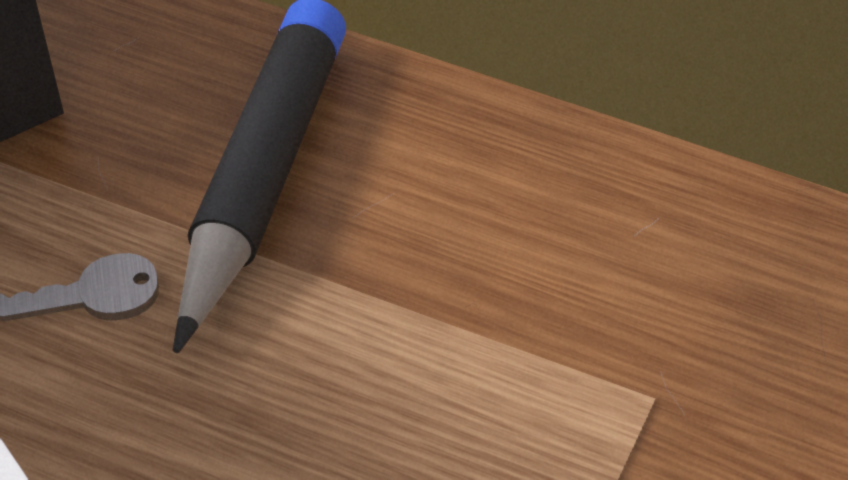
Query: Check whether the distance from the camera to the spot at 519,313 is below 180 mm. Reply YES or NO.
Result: NO.
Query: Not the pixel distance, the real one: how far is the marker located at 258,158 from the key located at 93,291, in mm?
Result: 52
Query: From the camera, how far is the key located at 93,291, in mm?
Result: 369
